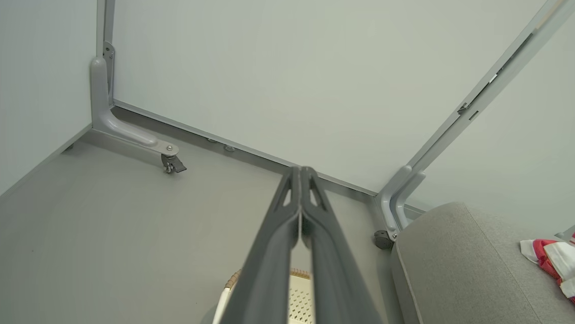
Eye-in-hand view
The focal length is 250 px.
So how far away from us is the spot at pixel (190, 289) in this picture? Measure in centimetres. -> 50.8 centimetres
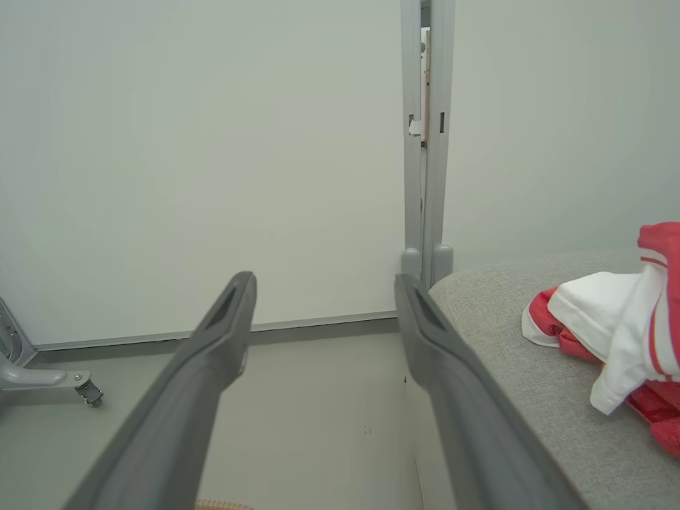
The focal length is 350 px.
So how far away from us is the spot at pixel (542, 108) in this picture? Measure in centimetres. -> 62.9 centimetres
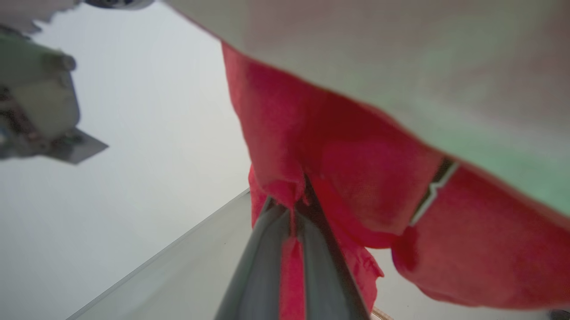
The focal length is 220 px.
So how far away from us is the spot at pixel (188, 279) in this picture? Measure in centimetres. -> 64.4 centimetres
